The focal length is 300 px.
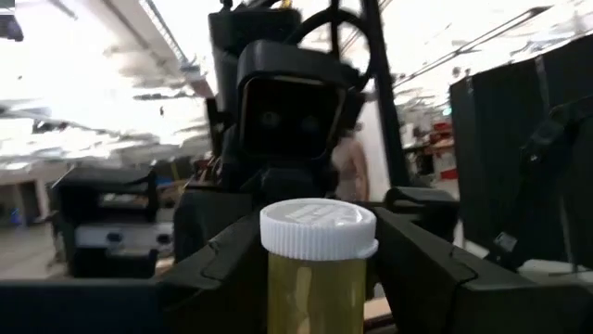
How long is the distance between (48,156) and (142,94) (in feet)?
6.156

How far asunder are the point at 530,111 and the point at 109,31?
465.2cm

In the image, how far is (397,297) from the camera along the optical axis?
8.6 cm

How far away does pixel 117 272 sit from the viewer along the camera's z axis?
0.143 m

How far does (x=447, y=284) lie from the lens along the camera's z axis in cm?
6.3

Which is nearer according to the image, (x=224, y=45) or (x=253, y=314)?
(x=253, y=314)

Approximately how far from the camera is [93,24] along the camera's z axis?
3.571m

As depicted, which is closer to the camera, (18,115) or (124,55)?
(124,55)

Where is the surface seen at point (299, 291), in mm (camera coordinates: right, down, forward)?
(0, 29, 72)

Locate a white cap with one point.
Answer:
[317,227]

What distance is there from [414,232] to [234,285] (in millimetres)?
51

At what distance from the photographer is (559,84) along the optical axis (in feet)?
7.669

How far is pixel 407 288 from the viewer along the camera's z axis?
0.262 ft

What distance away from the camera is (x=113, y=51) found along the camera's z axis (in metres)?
4.112

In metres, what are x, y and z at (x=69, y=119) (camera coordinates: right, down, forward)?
(-3.897, -0.858, 5.066)

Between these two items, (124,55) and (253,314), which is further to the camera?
(124,55)

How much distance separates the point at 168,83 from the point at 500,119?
15.239 ft

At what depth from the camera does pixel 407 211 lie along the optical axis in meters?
0.151
